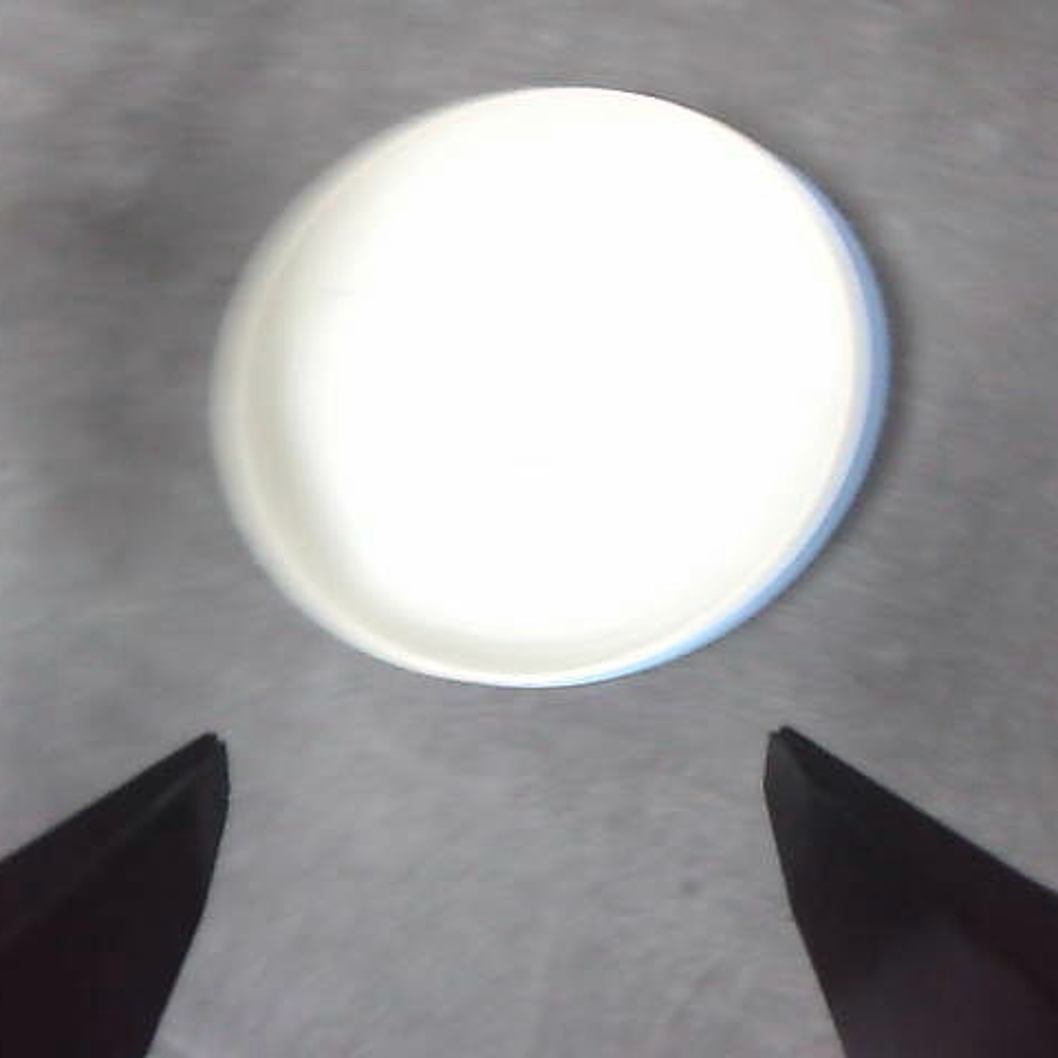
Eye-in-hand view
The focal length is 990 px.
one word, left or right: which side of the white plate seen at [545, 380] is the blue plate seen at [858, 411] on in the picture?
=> right
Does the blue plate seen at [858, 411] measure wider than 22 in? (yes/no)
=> no
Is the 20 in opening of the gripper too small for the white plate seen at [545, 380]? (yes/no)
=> no
